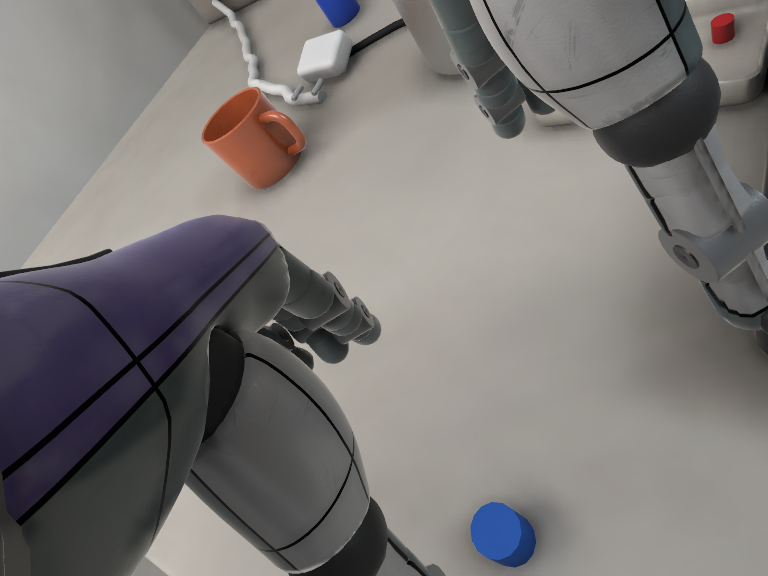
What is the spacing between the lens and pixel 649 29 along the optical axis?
3.28 inches

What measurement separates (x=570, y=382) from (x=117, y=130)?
4.338 feet

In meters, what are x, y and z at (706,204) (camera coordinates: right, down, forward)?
(0.066, -0.017, 0.104)

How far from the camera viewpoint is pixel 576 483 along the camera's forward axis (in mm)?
260

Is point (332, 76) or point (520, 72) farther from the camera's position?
point (332, 76)

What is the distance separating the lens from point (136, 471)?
0.06 meters

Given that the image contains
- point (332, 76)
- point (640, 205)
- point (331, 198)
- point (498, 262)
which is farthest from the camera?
point (332, 76)

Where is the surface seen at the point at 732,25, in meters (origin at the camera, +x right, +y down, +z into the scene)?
(0.241, -0.182, 0.352)

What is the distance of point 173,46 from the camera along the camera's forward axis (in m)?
1.37

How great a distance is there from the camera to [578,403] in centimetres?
28.1

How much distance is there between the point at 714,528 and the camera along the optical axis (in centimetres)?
22.1

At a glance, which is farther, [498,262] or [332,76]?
[332,76]

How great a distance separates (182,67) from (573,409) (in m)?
1.20

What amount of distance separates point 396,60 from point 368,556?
0.62m

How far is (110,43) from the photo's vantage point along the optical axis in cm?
124.4

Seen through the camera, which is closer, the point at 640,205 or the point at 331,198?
the point at 640,205

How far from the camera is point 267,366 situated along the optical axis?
0.09m

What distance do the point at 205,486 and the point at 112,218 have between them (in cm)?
89.3

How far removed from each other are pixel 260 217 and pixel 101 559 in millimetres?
551

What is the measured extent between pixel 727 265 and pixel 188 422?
11.0 centimetres

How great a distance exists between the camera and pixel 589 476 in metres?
0.26

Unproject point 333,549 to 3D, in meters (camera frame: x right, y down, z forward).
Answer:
(-0.010, 0.049, 0.096)

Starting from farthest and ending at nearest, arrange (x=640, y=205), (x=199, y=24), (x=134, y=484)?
(x=199, y=24) > (x=640, y=205) > (x=134, y=484)
